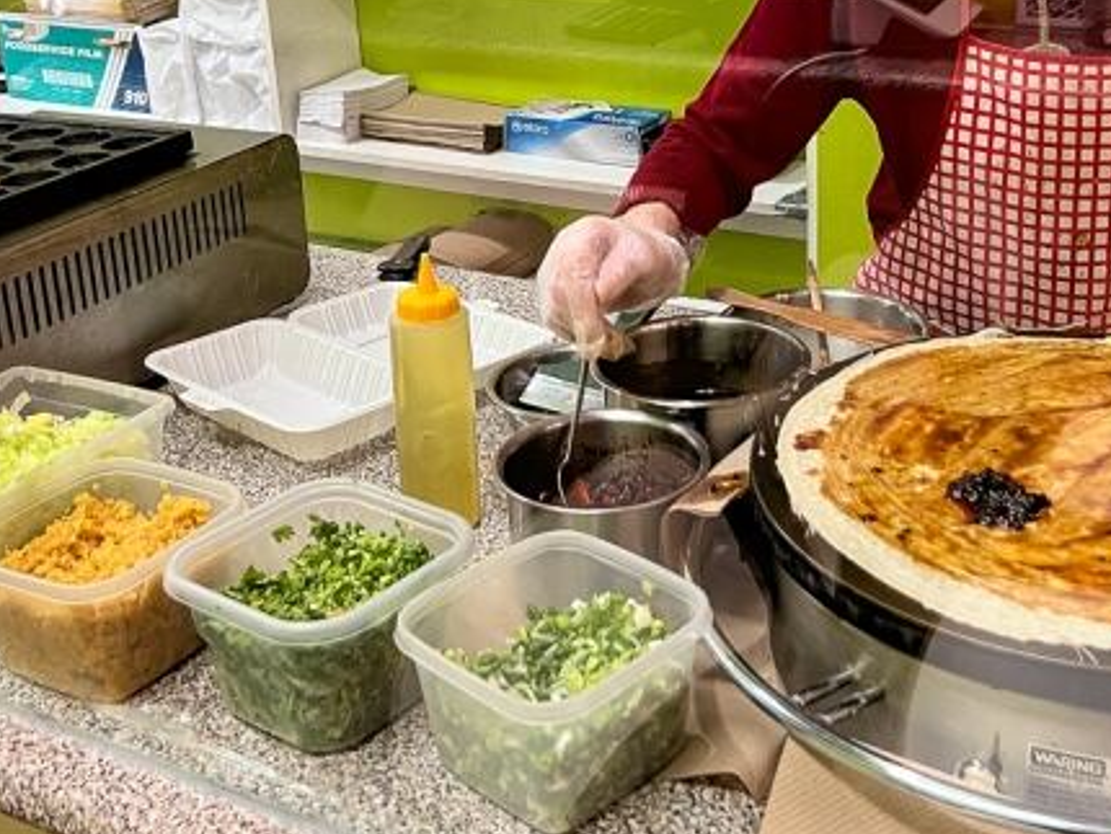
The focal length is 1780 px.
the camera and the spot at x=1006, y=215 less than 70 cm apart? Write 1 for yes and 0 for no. 0
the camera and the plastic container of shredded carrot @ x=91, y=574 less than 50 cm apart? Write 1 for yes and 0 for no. 0
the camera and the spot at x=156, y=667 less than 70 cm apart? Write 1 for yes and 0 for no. 0
